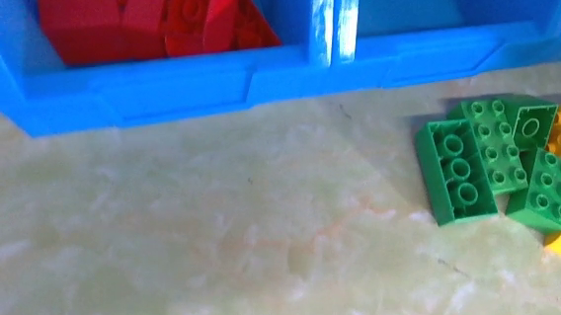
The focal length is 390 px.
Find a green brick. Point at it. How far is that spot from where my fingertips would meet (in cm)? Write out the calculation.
Where the fingertips would meet: at (320, 314), depth ≈ 9.5 cm
Green brick: at (452, 169), depth ≈ 24.6 cm
Ahead = object depth - fingertip depth = 24.6 - 9.5 = 15.1 cm
Right of the fingertips ≈ 8.6 cm
Down from the fingertips ≈ -4.5 cm
Distance = sqrt(ahead^2 + right^2 + down^2) = sqrt(15.1^2 + 8.6^2 + (-4.5)^2) = 18.0 cm
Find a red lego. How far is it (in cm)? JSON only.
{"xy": [80, 8], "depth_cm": 20.4}
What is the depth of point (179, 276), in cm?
20.9
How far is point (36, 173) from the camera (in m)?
0.210
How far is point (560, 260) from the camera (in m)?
0.259
